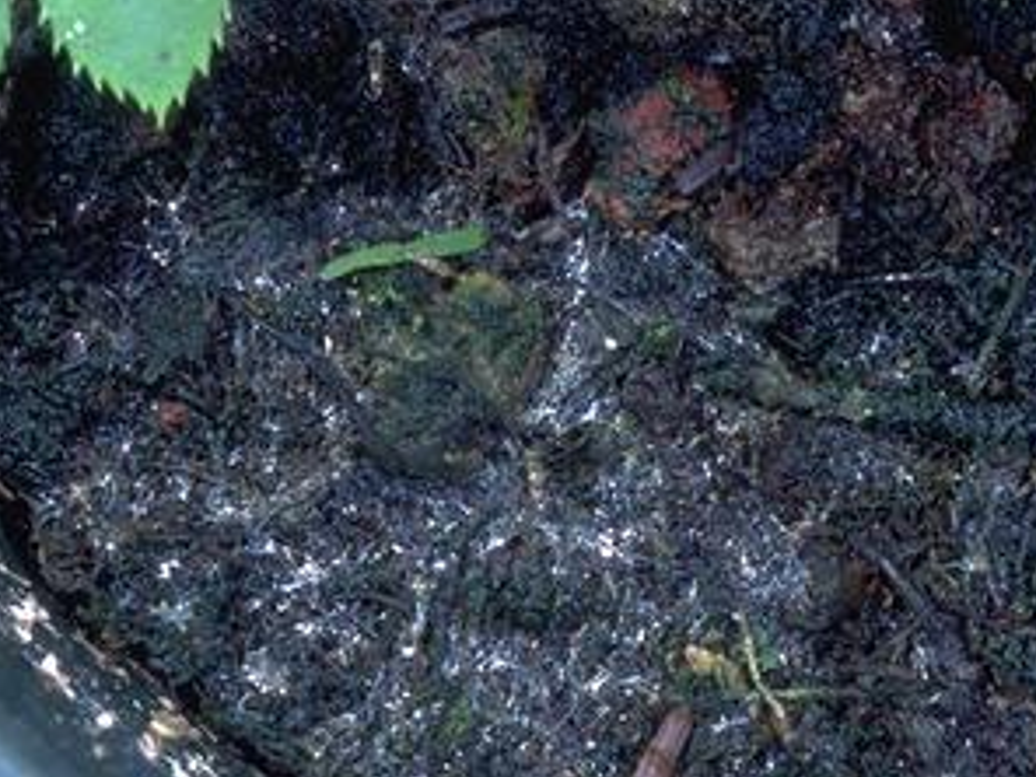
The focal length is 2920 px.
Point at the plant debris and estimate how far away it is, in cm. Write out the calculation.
Position in the image: (407, 250)
Edge pixels: (323, 271), (484, 236)
Span in the image = √((484 − 323)² + (271 − 236)²) = 165 px
Physical span ≈ 2.1 cm
Distance from the camera = focal length × physical span ÷ span in the image = 2920 × 2.1 ÷ 165 = 37.2 cm
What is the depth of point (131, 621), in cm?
37.1
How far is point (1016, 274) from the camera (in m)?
0.379
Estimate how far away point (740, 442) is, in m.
0.378
